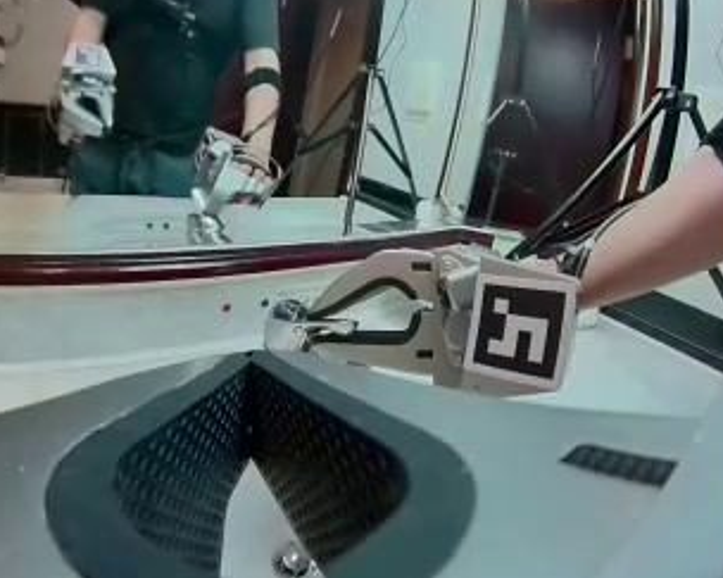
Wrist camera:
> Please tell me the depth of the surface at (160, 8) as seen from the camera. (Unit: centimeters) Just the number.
56.5
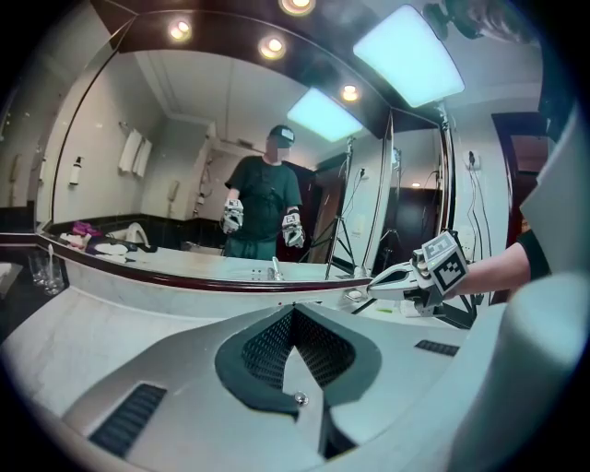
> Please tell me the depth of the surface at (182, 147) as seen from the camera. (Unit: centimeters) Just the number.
117.8
